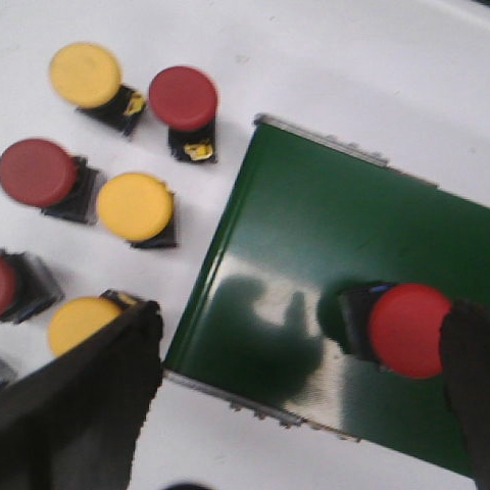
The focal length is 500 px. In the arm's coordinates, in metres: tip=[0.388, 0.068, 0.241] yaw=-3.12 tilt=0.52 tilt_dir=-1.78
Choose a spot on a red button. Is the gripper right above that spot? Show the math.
Red button: at (37, 173)
Going straight down, the gripper lands at: (257, 325)
Error right in the picture ≈ -0.117 m
Error up in the picture ≈ 0.076 m
Picture right, in the arm's axes = (cos(yaw), sin(yaw)) = (cos(-3.12), sin(-3.12)) = (-1.000, -0.022)
Picture up, in the arm's axes = (-sin(yaw), cos(yaw)) = (0.022, -1.000)
Move = error right × picture right + error up × picture up = -0.117 × (-1.000, -0.022) + 0.076 × (0.022, -1.000) = (0.119, -0.073) m
Goal = tip + move = (0.388, 0.068) + (0.119, -0.073) = (0.507, -0.005) m
Length of the move = √(0.119² + (-0.073)²) = 0.140 m
Lined up (within 0.02 m)? 0.140 ≥ 0.02, so no
